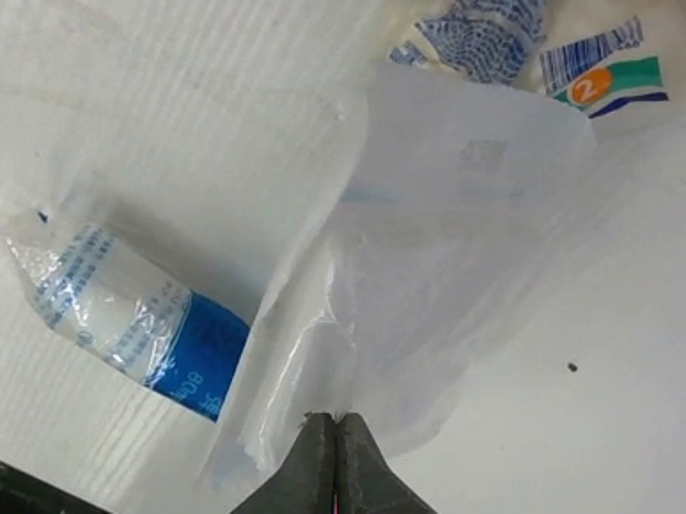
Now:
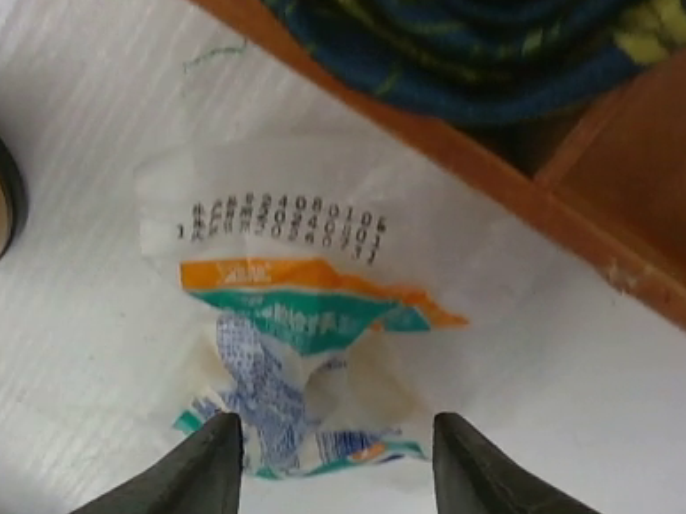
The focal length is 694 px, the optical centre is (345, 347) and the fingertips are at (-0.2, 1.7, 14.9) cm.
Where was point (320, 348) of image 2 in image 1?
out of view
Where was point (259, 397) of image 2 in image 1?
[481, 5]
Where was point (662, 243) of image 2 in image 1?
out of view
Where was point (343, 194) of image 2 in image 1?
out of view
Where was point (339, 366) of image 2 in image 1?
out of view
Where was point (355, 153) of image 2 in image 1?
out of view
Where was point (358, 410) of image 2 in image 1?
[598, 1]
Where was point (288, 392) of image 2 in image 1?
out of view
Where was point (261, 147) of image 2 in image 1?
out of view
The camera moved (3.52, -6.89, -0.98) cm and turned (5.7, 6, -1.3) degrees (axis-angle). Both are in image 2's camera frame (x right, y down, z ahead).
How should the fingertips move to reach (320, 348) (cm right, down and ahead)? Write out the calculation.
In image 1: out of view, so can't triangulate
Estimated depth ≈ 15.0 cm
Right of the camera = (x − centre x) × depth ÷ focal length = (320 − 345) × 15.0 ÷ 694 = -0.5 cm
Down from the camera = (y − centre y) × depth ÷ focal length = (348 − 347) × 15.0 ÷ 694 = 0.0 cm
Offset = (right, down, depth) − fingertips = (-0.5, 0.0, 15.0) − (-0.2, 1.7, 14.9) = (-0.3, -1.7, 0.1) cm
Is that point where the fingertips would close? maybe
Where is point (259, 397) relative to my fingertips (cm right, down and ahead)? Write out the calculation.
In image 1: (481, 5)
Lens distortion: small
Corrected for the turn = (481, 5) rotated by (-5.7, -6, 1.3) degrees = (409, 94)
Disparity in y = 94 − 397 = -303 px
Pixels from centre = 94 − 347 = -253 px
Depth = (focal length × move down − pixels from centre × move ahead) ÷ disparity = (694 × (-6.89) − (-253) × (-0.98)) ÷ (-303) = (-4781.66 − 247.94) ÷ (-303) = -5029.6 ÷ (-303) = 16.6 cm
Right of the camera = (x − centre x) × depth ÷ focal length = (259 − 345) × 16.6 ÷ 694 = -2.1 cm
Down from the camera = (y − centre y) × depth ÷ focal length = (397 − 347) × 16.6 ÷ 694 = 1.2 cm
Offset = (right, down, depth) − fingertips = (-2.1, 1.2, 16.6) − (-0.2, 1.7, 14.9) = (-1.9, -0.5, 1.7) cm
Is that point where the fingertips would close? maybe
